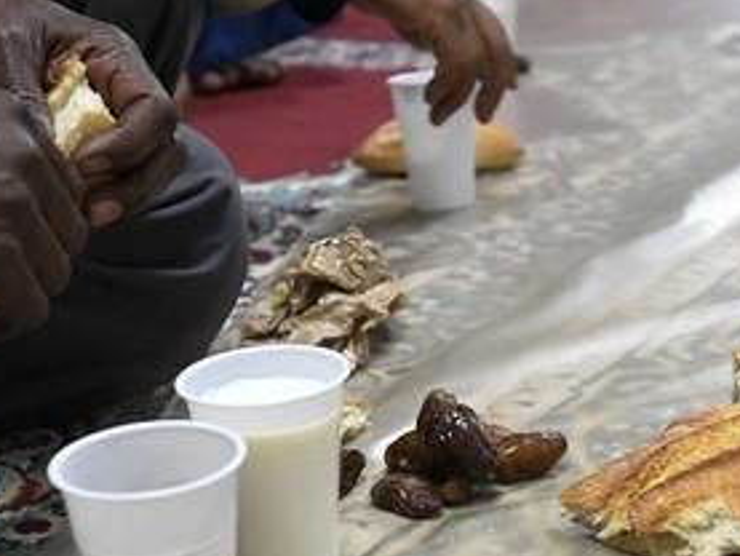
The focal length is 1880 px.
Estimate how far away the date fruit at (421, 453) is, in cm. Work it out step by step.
Edges: (383, 455), (450, 471)
Physical span ≈ 4.4 cm
Span in the image = √((450 - 383)² + (471 - 455)²) = 69 px
Distance from the camera = focal length · physical span / span in the image = 1880 · 4.4 / 69 = 119.9 cm
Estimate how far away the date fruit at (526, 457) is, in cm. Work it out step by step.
Edges: (495, 447), (567, 447)
Physical span ≈ 4.6 cm
Span in the image = 567 - 495 = 72 px
Distance from the camera = focal length · physical span / span in the image = 1880 · 4.6 / 72 = 120.1 cm
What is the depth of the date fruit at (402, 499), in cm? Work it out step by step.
Edges: (372, 485), (444, 508)
Physical span ≈ 4.6 cm
Span in the image = √((444 - 372)² + (508 - 485)²) = 76 px
Distance from the camera = focal length · physical span / span in the image = 1880 · 4.6 / 76 = 113.8 cm
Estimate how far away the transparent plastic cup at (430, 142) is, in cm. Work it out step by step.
Edges: (422, 69), (452, 211)
Physical span ≈ 14.0 cm
Span in the image = √((452 - 422)² + (211 - 69)²) = 145 px
Distance from the camera = focal length · physical span / span in the image = 1880 · 14.0 / 145 = 181.5 cm
